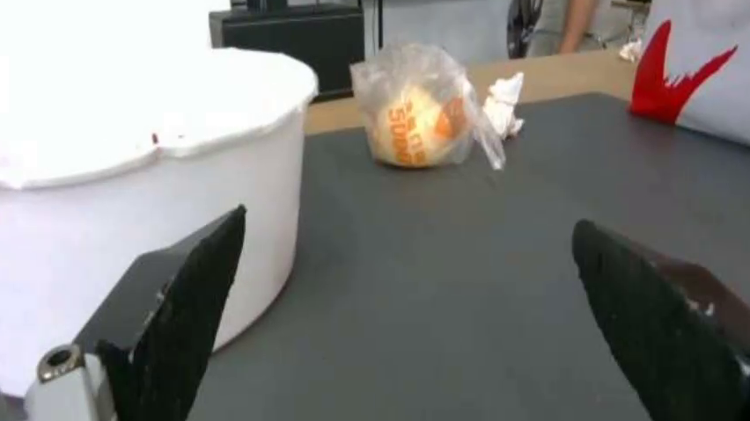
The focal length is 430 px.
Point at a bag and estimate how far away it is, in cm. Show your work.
Location: (415, 92)
Opposite edges: (365, 130), (476, 98)
Span in pixels = √((476 - 365)² + (130 - 98)²) = 116 px
Actual span ≈ 9.9 cm
Depth = focal length × actual span / span in pixels = 430 × 9.9 / 116 = 36.7 cm
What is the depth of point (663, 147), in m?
0.419
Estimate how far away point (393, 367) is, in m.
0.210
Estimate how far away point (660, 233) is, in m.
0.295
